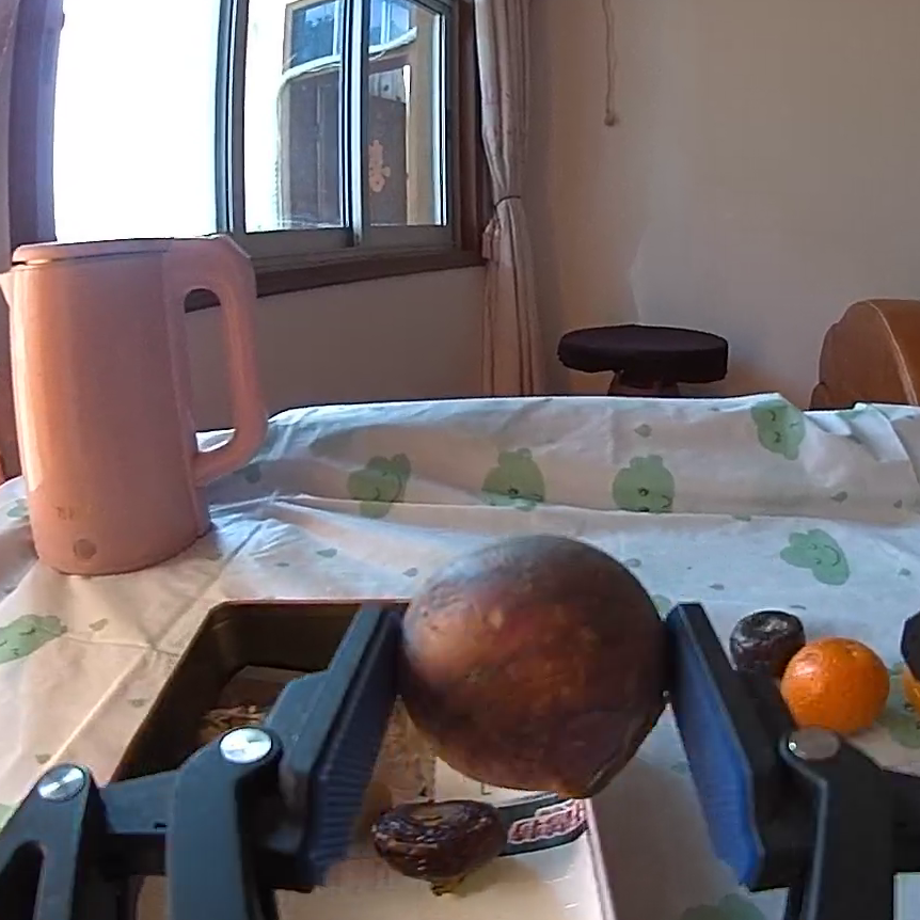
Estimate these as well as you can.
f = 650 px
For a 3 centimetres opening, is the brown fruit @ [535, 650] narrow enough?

no

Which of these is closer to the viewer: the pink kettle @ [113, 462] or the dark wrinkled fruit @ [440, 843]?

the dark wrinkled fruit

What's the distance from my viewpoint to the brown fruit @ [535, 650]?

9.8 centimetres

